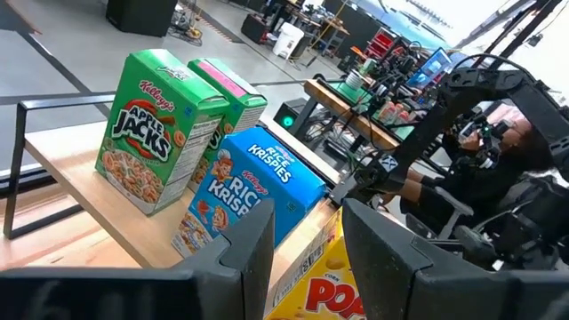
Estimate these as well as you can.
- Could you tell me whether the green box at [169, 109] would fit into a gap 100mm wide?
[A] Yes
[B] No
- A
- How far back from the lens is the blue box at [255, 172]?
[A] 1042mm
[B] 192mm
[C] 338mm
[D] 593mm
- B
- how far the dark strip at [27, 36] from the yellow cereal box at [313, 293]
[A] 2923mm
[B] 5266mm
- A
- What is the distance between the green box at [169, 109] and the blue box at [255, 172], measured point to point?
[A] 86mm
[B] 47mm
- A
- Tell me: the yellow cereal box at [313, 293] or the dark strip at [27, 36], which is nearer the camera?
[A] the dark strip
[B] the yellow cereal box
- B
